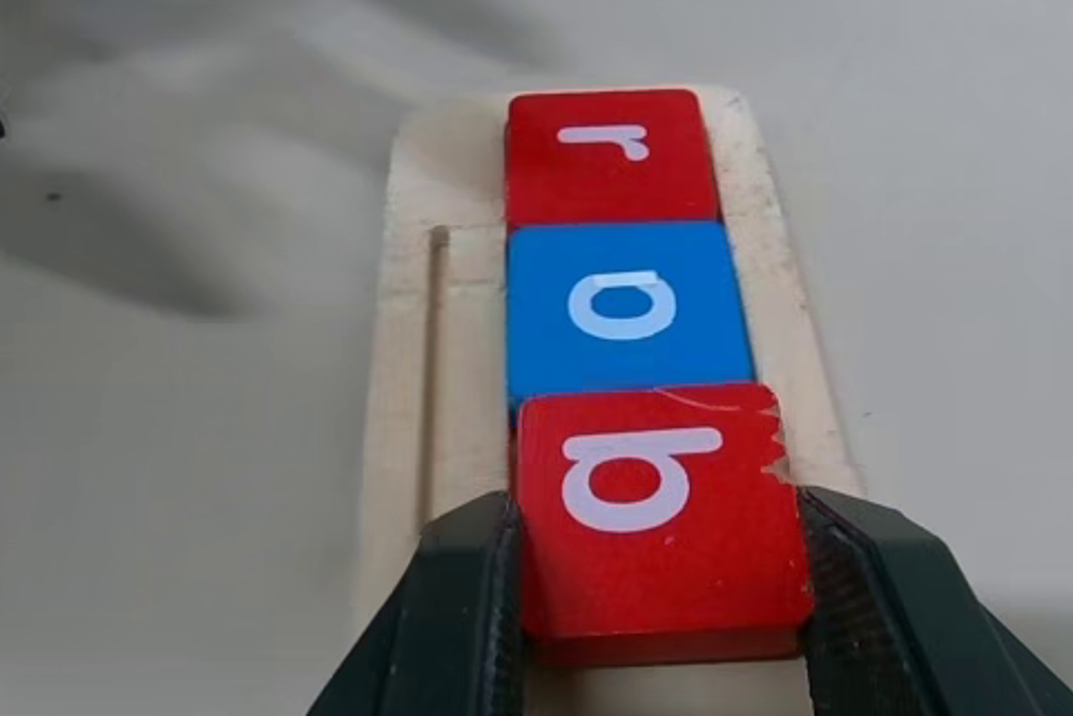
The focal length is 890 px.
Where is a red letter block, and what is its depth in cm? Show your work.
Location: (663, 556)
Edges: (654, 391), (671, 661)
Size in pixels = √((671 − 654)² + (661 − 391)²) = 271 px
Physical size ≈ 3.0 cm
Distance = focal length × physical size ÷ size in pixels = 890 × 3.0 ÷ 271 = 9.9 cm
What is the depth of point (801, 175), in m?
0.146
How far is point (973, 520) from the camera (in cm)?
11.0
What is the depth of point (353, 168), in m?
0.151
